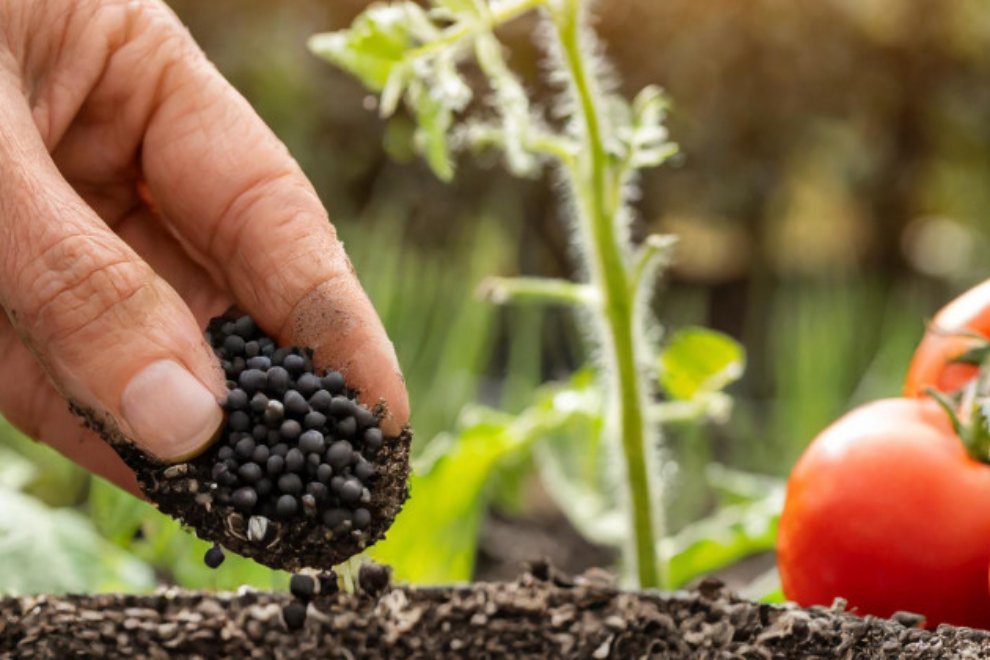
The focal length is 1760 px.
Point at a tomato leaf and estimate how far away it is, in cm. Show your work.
Position in the image: (469, 483)
Endpoints: (393, 568), (583, 370)
Apparent size = √((583 - 393)² + (568 - 370)²) = 274 px
Real size ≈ 8.3 cm
Depth = focal length × real size / apparent size = 1760 × 8.3 / 274 = 53.3 cm
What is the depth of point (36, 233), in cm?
36.5
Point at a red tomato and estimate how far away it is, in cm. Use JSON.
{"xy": [894, 519], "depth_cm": 41.7}
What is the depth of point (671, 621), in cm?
37.5
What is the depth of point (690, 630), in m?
0.375
